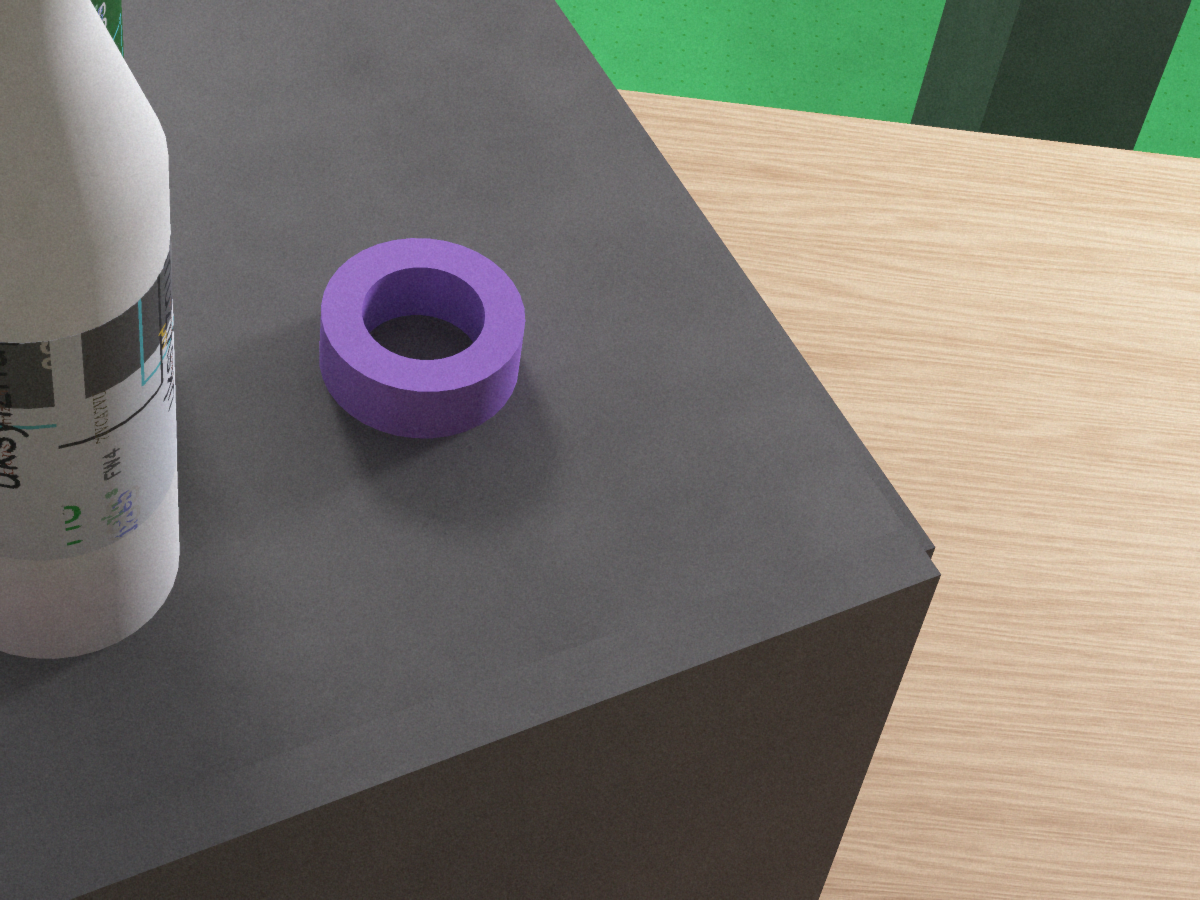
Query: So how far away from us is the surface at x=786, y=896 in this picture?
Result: 76.2 cm
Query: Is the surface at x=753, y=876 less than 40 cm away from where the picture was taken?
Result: no
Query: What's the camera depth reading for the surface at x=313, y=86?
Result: 72.7 cm
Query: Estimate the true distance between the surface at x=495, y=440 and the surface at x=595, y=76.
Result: 14.2 cm
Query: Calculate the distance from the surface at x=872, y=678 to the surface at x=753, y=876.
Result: 9.6 cm
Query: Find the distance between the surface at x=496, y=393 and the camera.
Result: 65.1 cm
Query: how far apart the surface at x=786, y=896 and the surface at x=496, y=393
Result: 20.4 cm
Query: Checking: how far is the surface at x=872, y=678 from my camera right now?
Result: 67.1 cm
